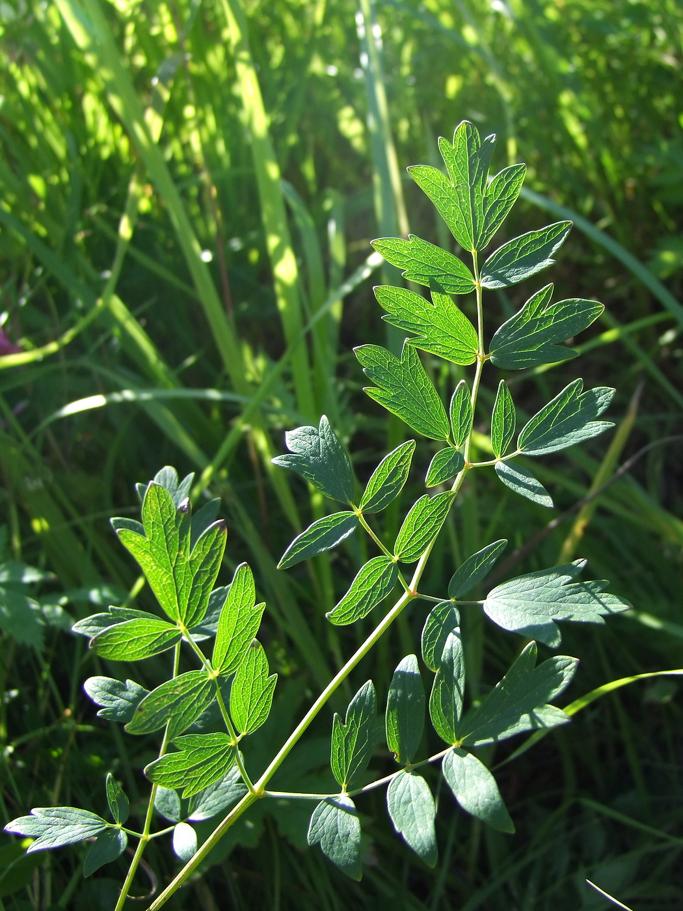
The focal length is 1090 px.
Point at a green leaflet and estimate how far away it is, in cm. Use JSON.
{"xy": [549, 603], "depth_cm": 26.3}
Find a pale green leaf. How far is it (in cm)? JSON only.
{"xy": [541, 330], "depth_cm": 28.4}
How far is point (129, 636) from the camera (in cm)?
27.0
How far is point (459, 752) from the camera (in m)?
0.27
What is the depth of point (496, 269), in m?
0.29
